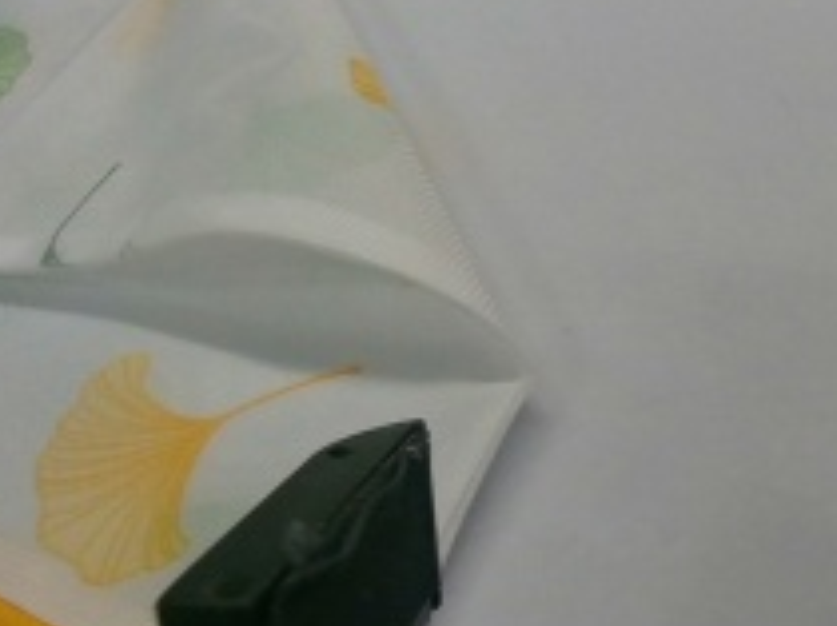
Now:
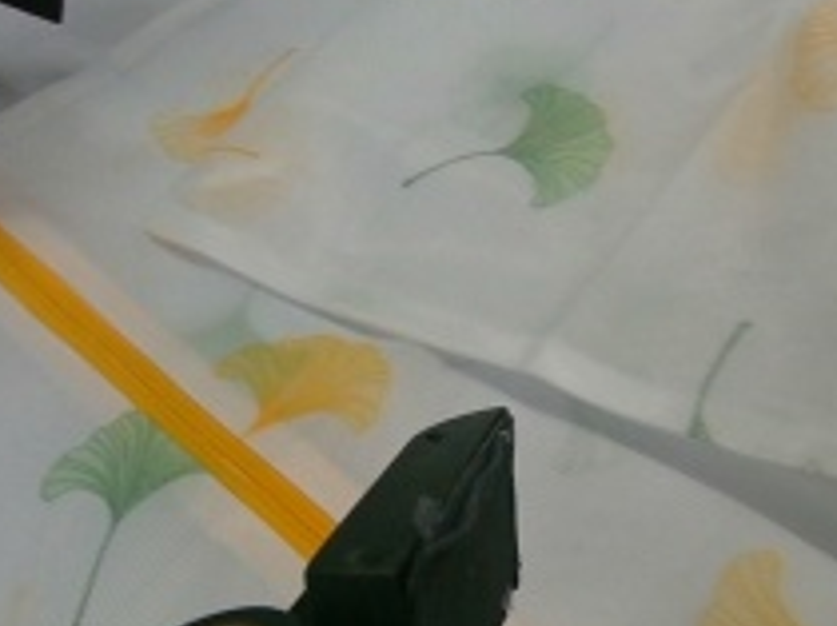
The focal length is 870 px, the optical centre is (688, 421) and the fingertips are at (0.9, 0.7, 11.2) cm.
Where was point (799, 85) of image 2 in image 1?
out of view
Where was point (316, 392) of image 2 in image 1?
out of view
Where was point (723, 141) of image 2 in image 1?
[126, 31]
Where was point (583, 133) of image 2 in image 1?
[3, 56]
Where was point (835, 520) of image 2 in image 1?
[205, 312]
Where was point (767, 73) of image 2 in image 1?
out of view
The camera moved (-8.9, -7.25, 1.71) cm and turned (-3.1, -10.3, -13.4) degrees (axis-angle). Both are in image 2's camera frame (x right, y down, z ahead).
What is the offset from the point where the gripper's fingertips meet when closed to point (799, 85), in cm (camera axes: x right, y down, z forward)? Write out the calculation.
Match in image 1: out of view, so can't triangulate
Depth by eye ≈ 22.6 cm
Right of the camera = (x − centre x) × depth ÷ focal length = (799 − 688) × 22.6 ÷ 870 = 2.9 cm
Down from the camera = (y − centre y) × depth ÷ focal length = (85 − 421) × 22.6 ÷ 870 = -8.7 cm
From the fingertips = (right, down, depth) − fingertips = (2.9, -8.7, 22.6) − (0.9, 0.7, 11.2) = (2.0, -9.4, 11.4) cm
Between the fingers? no
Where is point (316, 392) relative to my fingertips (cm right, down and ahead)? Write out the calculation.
Match in image 1: out of view, so can't triangulate
Depth by eye ≈ 21.7 cm
Right of the camera = (x − centre x) × depth ÷ focal length = (316 − 688) × 21.7 ÷ 870 = -9.3 cm
Down from the camera = (y − centre y) × depth ÷ focal length = (392 − 421) × 21.7 ÷ 870 = -0.7 cm
From the fingertips = (right, down, depth) − fingertips = (-9.3, -0.7, 21.7) − (0.9, 0.7, 11.2) = (-10.2, -1.4, 10.5) cm
Between the fingers? no
